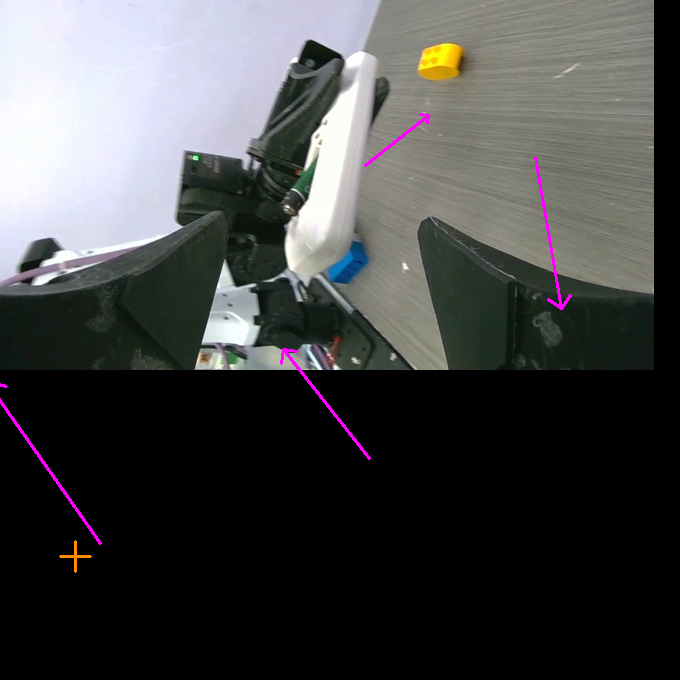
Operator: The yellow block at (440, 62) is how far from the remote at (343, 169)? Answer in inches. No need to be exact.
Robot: 14 inches.
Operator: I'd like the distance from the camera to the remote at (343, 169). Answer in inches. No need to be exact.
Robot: 6 inches.
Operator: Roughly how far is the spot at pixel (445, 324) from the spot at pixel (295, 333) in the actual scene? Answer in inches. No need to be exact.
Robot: 15 inches.
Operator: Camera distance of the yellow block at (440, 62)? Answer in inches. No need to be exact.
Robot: 18 inches.
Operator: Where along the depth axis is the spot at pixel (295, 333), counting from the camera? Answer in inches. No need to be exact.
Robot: 18 inches.
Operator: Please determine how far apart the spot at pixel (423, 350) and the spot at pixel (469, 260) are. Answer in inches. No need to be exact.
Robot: 14 inches.
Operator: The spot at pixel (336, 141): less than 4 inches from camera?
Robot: No.
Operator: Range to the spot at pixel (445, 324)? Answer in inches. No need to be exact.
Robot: 5 inches.
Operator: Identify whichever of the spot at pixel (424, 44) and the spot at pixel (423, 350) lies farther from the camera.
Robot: The spot at pixel (424, 44).
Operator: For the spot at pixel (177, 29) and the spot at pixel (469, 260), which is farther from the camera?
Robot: The spot at pixel (177, 29).
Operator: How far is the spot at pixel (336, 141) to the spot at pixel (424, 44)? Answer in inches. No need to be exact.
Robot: 18 inches.
